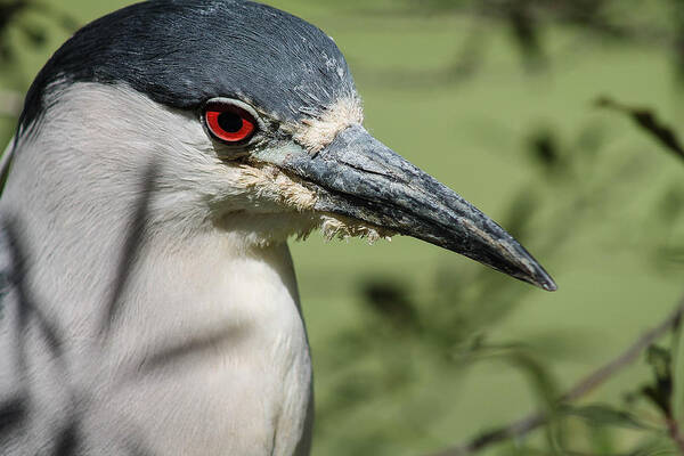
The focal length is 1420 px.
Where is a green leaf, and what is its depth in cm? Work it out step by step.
Position in the image: (604, 416)
Edges: (562, 408), (650, 428)
Size in the image = √((650 − 562)² + (428 − 408)²) = 90 px
True size ≈ 3.0 cm
Depth = focal length × true size / size in the image = 1420 × 3.0 / 90 = 47.3 cm
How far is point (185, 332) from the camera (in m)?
0.50
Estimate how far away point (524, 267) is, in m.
0.49
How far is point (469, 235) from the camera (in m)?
0.49
